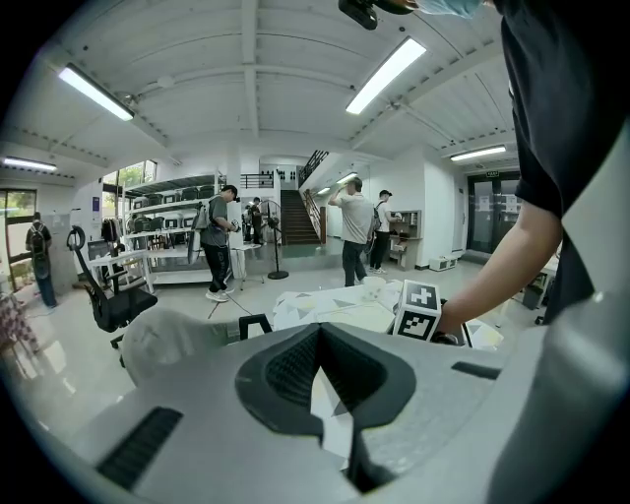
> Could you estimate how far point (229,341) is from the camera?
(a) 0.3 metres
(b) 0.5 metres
b
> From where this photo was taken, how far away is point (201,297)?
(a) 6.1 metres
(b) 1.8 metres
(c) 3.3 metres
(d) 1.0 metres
b
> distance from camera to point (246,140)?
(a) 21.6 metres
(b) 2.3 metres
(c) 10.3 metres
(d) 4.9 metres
b
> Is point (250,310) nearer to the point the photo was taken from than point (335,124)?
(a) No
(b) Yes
b
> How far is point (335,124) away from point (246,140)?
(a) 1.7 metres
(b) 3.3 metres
a
